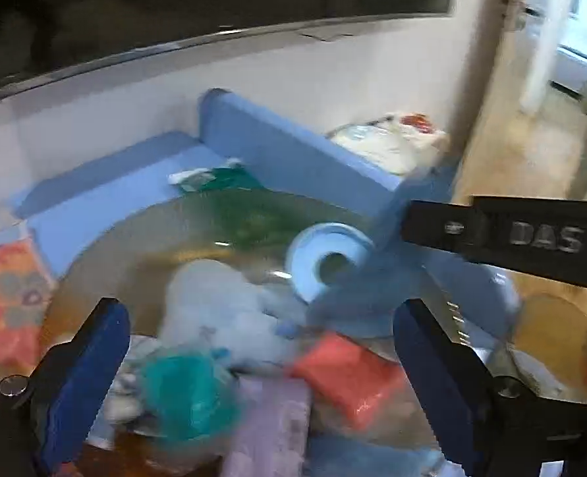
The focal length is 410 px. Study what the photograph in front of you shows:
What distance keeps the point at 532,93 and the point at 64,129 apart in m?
3.28

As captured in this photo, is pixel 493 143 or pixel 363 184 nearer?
pixel 363 184

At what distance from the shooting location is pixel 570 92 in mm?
3301

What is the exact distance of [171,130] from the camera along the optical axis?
1.729 feet

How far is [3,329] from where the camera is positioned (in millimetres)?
263

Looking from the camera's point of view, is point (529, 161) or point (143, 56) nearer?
point (143, 56)

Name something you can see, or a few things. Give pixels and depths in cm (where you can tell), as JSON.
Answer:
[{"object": "grey-blue plush toy", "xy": [220, 306], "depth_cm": 26.3}, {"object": "round glass tray", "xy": [103, 275]}, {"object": "folded blue cloth", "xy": [358, 474]}, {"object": "lilac pack", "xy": [266, 448], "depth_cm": 19.4}, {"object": "teal scrubber", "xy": [186, 392], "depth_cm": 20.2}, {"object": "coral pack", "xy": [352, 378], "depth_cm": 22.6}]

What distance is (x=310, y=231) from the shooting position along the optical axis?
34.5 cm

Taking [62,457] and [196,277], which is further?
[196,277]

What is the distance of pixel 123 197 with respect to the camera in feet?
1.35

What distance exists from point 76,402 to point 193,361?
0.14 m

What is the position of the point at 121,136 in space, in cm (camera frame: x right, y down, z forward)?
(-21.6, -12.6, 46.8)

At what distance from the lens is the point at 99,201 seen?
402 mm

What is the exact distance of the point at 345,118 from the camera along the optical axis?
0.88 metres

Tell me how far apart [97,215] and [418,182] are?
1.095 feet

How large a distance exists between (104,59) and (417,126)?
99.0 centimetres

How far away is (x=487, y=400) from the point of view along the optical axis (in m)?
0.07

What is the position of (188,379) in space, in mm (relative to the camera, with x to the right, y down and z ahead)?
(-55, 77, 205)
